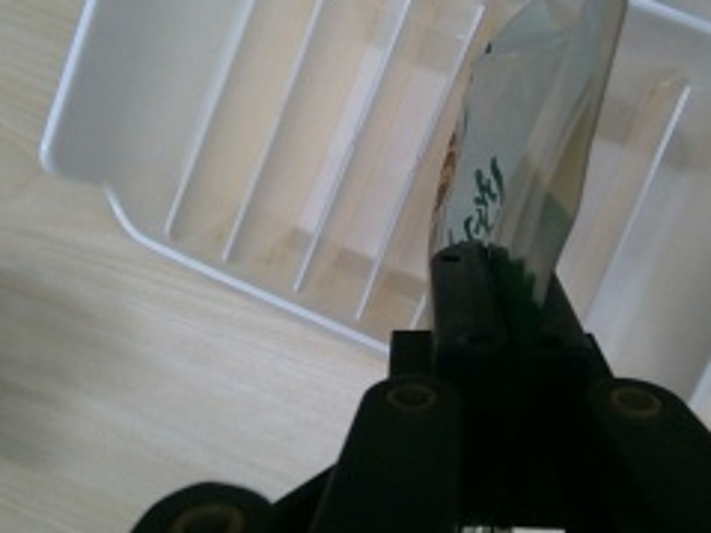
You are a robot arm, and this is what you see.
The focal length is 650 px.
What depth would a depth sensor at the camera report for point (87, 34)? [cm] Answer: 22.4 centimeters
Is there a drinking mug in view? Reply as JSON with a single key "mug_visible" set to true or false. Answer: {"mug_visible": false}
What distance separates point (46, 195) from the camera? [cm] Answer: 33.7 centimeters
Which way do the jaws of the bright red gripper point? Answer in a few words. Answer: Upward, but the gripper is black.
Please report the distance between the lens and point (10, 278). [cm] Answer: 34.7 centimeters
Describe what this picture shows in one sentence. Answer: A black gripper holds a shiny packet with dark writing on it over a white ribbed tray on a pale wood-grain surface.
